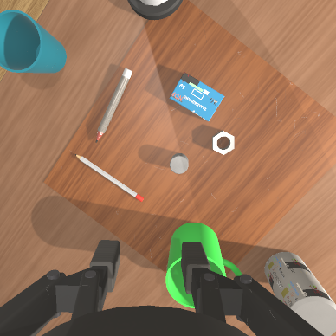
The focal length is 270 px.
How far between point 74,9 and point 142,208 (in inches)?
13.28

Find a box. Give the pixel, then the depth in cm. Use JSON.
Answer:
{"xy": [197, 96], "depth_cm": 40.8}

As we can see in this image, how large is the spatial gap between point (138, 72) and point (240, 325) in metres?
0.484

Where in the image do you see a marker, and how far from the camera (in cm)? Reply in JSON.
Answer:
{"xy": [113, 103], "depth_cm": 42.7}

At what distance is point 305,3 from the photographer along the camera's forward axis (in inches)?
15.49

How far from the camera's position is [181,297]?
1.285 ft

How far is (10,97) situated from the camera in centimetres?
45.2

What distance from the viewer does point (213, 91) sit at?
405 millimetres

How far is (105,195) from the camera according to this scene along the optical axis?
47.3 centimetres

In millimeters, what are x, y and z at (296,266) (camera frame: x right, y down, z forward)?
(195, 151, 422)

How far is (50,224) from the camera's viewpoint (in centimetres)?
49.5

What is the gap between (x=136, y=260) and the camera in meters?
0.496

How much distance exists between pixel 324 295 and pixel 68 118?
0.456 metres

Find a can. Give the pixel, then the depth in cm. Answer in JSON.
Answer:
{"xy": [302, 292], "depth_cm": 36.8}

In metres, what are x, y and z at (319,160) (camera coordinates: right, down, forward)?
(0.234, -0.011, 0.435)

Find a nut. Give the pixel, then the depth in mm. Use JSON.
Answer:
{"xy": [229, 145], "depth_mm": 423}

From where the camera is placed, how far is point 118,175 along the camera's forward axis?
0.464 metres

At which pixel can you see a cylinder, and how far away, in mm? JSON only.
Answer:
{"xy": [179, 164], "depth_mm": 424}

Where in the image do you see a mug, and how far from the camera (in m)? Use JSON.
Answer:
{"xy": [211, 251], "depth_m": 0.386}
